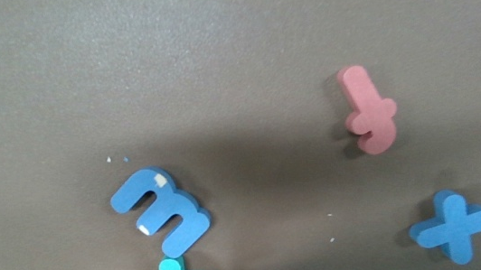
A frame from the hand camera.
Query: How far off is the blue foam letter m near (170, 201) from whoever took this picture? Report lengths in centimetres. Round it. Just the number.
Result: 14
